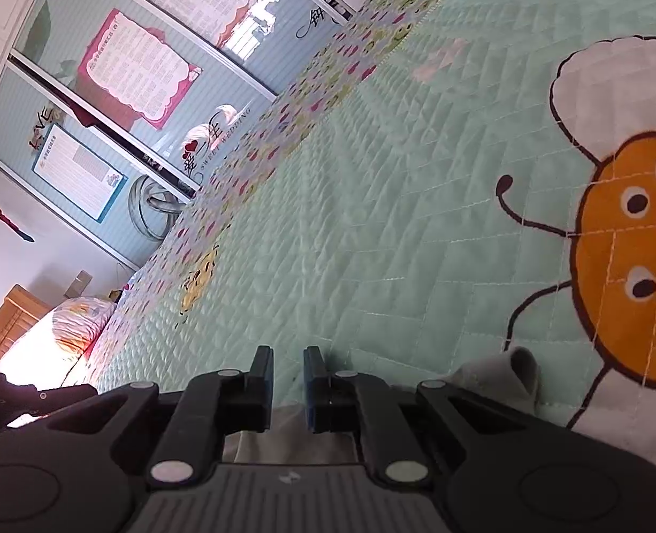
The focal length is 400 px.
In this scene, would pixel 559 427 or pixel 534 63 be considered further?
pixel 534 63

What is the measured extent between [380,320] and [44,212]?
2.809 m

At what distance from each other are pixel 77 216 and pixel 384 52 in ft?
8.407

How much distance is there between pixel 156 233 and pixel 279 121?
1.945 m

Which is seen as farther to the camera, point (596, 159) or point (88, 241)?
point (88, 241)

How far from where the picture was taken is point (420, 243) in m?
0.141

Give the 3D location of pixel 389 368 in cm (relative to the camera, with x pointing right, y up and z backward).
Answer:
(2.0, -3.2, -12.2)

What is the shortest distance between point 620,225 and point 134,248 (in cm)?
272.8

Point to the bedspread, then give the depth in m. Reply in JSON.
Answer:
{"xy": [398, 233], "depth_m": 0.156}

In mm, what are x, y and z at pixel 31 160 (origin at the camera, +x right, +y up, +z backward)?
(-1922, 697, -2012)

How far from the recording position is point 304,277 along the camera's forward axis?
202 mm

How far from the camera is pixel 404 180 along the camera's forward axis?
0.582 feet

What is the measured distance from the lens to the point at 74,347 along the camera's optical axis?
4.245ft

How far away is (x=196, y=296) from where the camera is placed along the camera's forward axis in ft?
1.246

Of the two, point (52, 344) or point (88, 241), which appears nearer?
point (52, 344)

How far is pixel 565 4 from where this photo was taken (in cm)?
13.3

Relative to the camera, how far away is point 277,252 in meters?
0.255

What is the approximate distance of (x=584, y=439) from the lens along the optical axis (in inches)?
2.37
